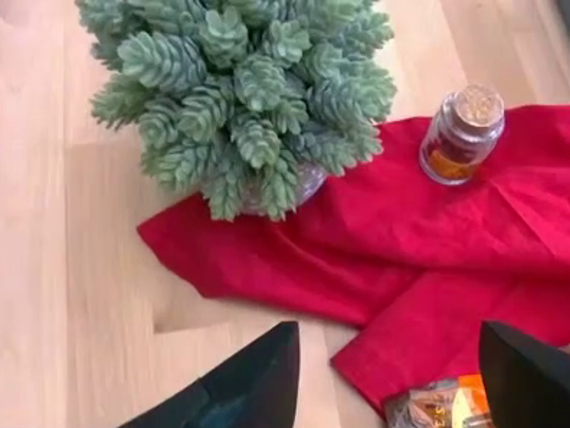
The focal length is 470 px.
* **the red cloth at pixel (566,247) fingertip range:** 7.2 in.
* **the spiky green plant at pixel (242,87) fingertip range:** 4.7 in.
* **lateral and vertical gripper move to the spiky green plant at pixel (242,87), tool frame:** 2.0 in to the left / 2.2 in up.
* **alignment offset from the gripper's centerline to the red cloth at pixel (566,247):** 4.3 in to the right / 1.0 in down.
